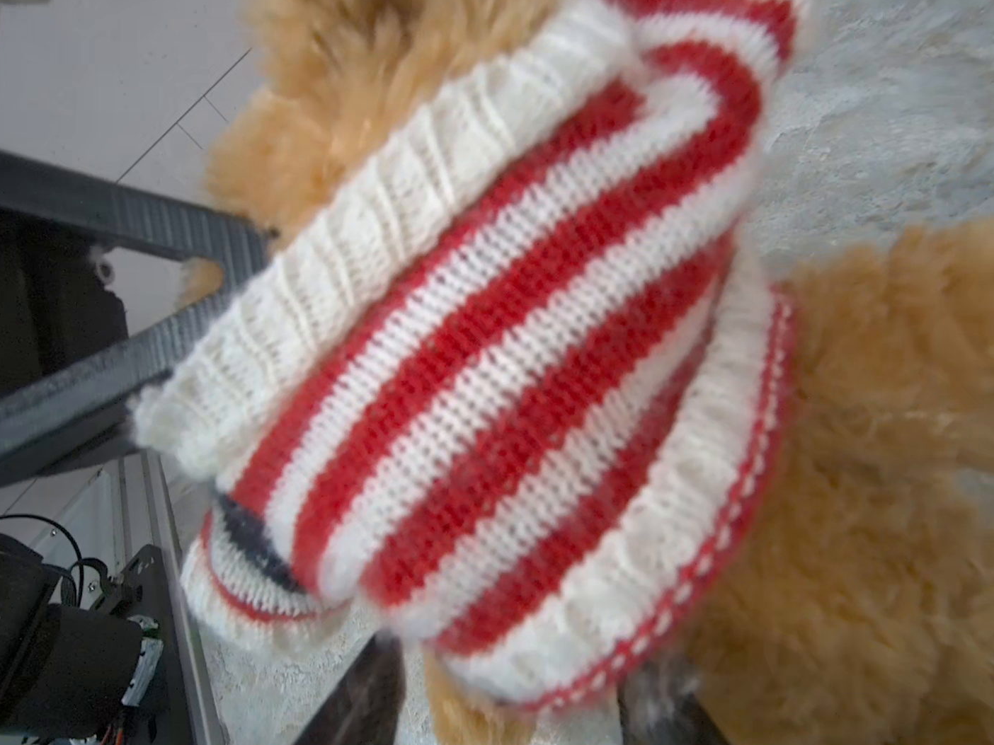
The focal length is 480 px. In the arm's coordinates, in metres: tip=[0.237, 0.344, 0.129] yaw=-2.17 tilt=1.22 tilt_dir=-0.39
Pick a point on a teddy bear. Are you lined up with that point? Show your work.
Teddy bear: at (527, 428)
Going straight down, the gripper lands at: (494, 659)
Gap right in the picture ≈ 0.030 m
Gap up in the picture ≈ 0.012 m
Picture right, in the arm's axes = (cos(yaw), sin(yaw)) = (cos(-2.17), sin(-2.17)) = (-0.564, -0.826)
Picture up, in the arm's axes = (-sin(yaw), cos(yaw)) = (0.826, -0.564)
Move = gap right × picture right + gap up × picture up = 0.030 × (-0.564, -0.826) + 0.012 × (0.826, -0.564) = (-0.007, -0.032) m
Goal = tip + move = (0.237, 0.344) + (-0.007, -0.032) = (0.230, 0.312) m
Length of the move = √((-0.007)² + (-0.032)²) = 0.033 m
Lined up (within 0.02 m)? 0.033 ≥ 0.02, so no
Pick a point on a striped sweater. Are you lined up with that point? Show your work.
Striped sweater: at (476, 413)
Going straight down, the gripper lands at: (494, 659)
Gap right in the picture ≈ 0.026 m, ignoring height (the point only appears left of the landing spot because of the viewpoint)
Gap up in the picture ≈ 0.014 m
Picture right, in the arm's axes = (cos(yaw), sin(yaw)) = (cos(-2.17), sin(-2.17)) = (-0.564, -0.826)
Picture up, in the arm's axes = (-sin(yaw), cos(yaw)) = (0.826, -0.564)
Move = gap right × picture right + gap up × picture up = 0.026 × (-0.564, -0.826) + 0.014 × (0.826, -0.564) = (-0.003, -0.029) m
Goal = tip + move = (0.237, 0.344) + (-0.003, -0.029) = (0.234, 0.315) m
Length of the move = √((-0.003)² + (-0.029)²) = 0.029 m
Lined up (within 0.02 m)? 0.029 ≥ 0.02, so no
